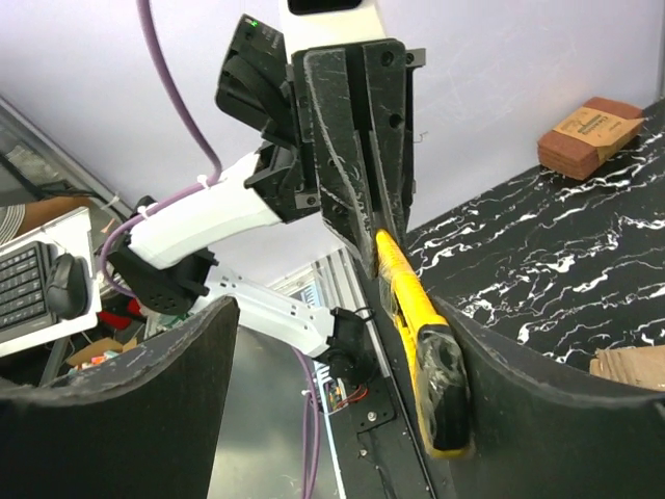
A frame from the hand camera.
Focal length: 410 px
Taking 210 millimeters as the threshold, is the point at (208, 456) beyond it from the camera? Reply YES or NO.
NO
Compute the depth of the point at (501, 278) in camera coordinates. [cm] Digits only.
69.6
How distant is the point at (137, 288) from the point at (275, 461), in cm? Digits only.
38.9
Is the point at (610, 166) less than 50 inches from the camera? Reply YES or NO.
YES
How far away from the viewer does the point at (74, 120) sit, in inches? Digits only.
25.1
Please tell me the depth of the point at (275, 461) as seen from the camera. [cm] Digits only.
67.4
